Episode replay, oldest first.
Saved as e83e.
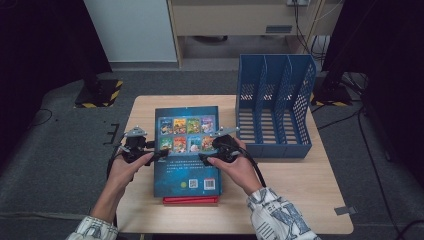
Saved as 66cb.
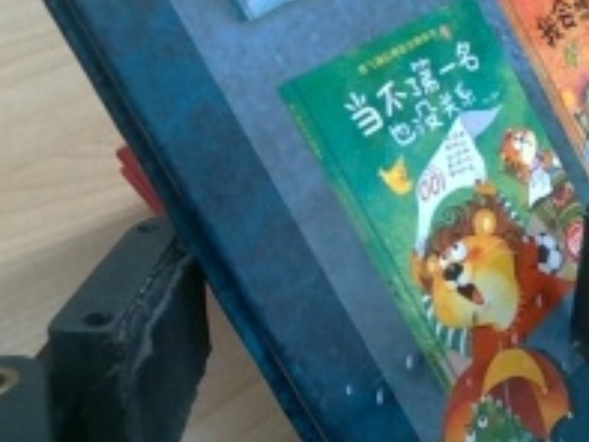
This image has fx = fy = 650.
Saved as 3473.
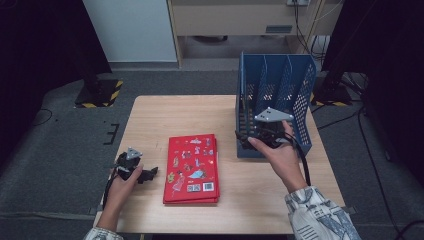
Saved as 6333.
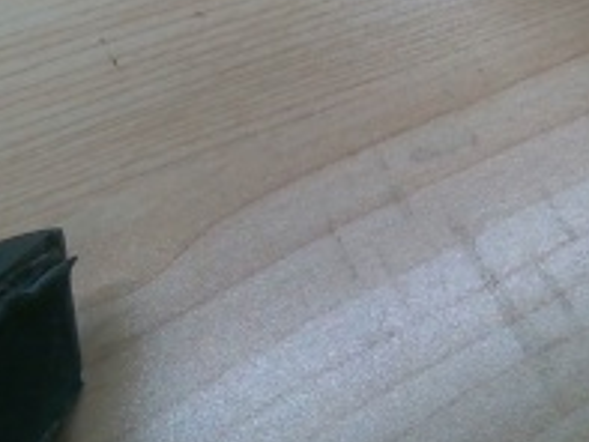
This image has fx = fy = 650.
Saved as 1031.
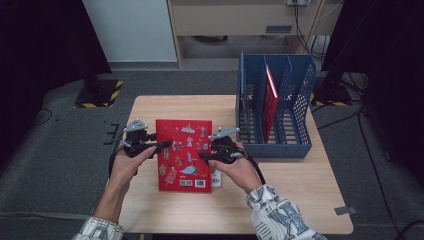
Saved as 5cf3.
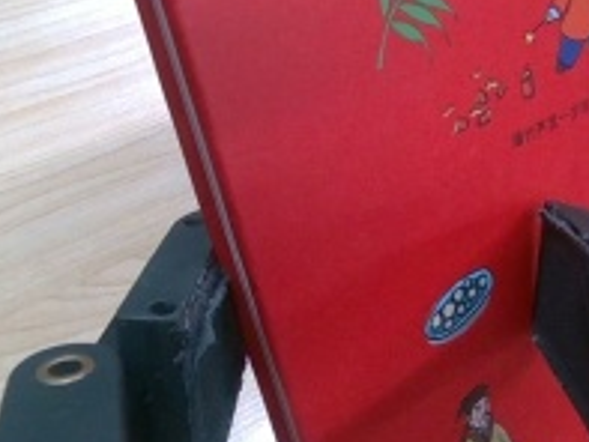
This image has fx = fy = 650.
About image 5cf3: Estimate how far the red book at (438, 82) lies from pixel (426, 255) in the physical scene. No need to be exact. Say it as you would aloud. two centimetres
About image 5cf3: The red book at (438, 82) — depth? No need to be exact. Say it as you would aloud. eight centimetres
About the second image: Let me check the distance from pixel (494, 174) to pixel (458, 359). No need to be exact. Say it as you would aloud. three centimetres
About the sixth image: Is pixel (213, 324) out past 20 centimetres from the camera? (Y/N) N
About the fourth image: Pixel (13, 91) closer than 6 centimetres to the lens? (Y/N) N
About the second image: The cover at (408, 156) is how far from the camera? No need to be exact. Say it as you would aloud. nine centimetres
